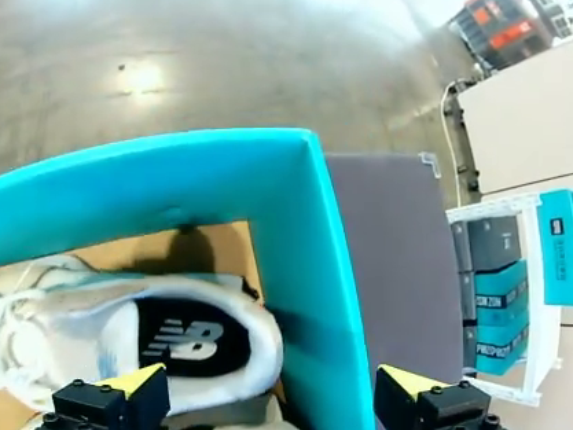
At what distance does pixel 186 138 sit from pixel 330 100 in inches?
56.17

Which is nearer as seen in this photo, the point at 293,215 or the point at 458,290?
the point at 293,215

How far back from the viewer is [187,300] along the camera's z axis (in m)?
0.145

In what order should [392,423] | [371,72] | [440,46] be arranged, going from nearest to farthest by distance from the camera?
[392,423] → [371,72] → [440,46]

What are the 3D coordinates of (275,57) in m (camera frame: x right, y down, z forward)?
(-0.047, -0.836, 1.358)

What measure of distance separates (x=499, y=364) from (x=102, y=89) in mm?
2043

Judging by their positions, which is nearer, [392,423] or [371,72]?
[392,423]

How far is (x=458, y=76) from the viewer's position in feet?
7.324

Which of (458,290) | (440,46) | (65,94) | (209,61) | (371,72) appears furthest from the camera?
(440,46)

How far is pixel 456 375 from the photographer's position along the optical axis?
37.0 cm

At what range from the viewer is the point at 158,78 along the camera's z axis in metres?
1.087

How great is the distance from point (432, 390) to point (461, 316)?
415 millimetres

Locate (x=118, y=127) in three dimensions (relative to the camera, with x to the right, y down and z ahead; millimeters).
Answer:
(-647, -376, 974)

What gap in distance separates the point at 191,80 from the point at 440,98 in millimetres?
1808

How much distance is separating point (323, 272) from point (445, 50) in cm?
322.7

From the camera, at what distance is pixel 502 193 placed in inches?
62.13

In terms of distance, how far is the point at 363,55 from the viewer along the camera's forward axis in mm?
1653

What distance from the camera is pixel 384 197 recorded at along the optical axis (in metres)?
0.363

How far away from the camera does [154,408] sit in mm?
83

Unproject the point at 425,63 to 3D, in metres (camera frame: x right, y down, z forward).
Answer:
(1.144, -1.310, 1.987)

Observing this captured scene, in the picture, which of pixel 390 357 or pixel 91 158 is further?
pixel 390 357

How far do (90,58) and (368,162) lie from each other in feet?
4.498

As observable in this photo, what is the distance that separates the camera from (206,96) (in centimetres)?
115.0
